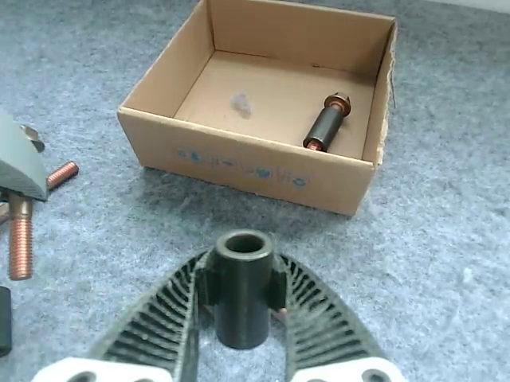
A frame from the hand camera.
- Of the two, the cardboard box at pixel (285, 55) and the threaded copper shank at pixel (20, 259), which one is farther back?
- Checking the cardboard box at pixel (285, 55) against the threaded copper shank at pixel (20, 259), the farther from the camera turns out to be the cardboard box.
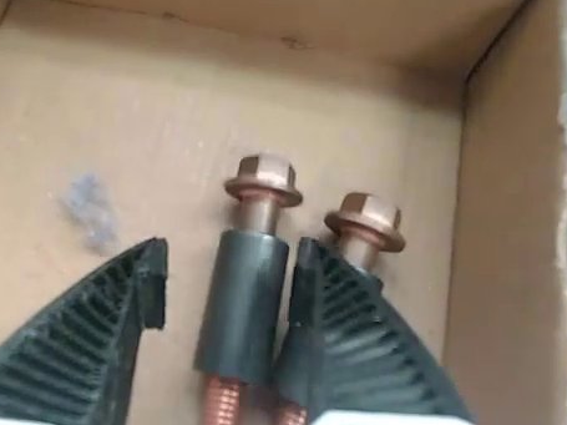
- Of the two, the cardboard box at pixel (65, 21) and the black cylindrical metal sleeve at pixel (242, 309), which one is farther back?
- Checking the cardboard box at pixel (65, 21) against the black cylindrical metal sleeve at pixel (242, 309), the farther from the camera turns out to be the cardboard box.
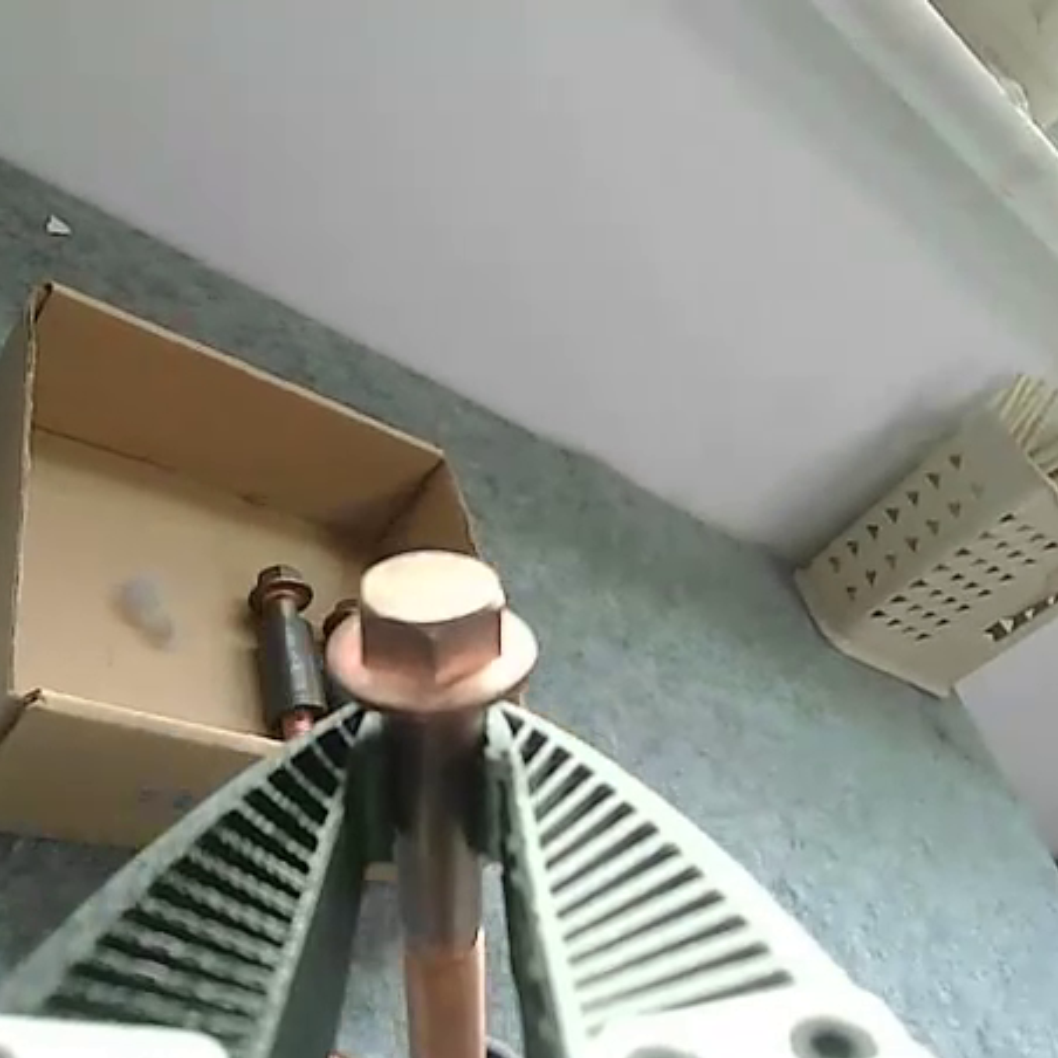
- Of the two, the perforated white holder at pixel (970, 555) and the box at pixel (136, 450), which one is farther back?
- Checking the perforated white holder at pixel (970, 555) against the box at pixel (136, 450), the farther from the camera turns out to be the perforated white holder.
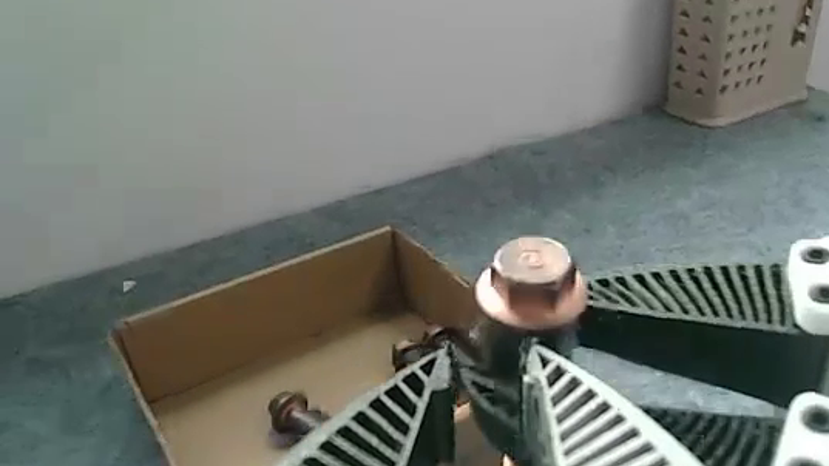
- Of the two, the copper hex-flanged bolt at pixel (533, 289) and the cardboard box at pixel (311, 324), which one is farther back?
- Checking the copper hex-flanged bolt at pixel (533, 289) against the cardboard box at pixel (311, 324), the farther from the camera turns out to be the cardboard box.
